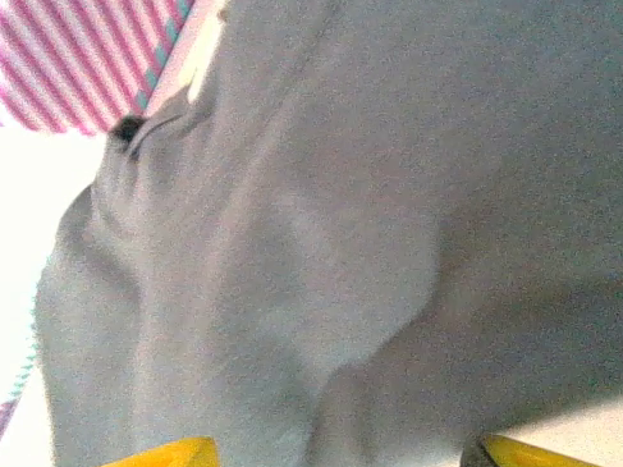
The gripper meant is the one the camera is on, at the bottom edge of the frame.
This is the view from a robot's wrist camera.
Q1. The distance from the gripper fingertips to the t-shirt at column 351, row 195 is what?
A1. Close to 8.0 centimetres.

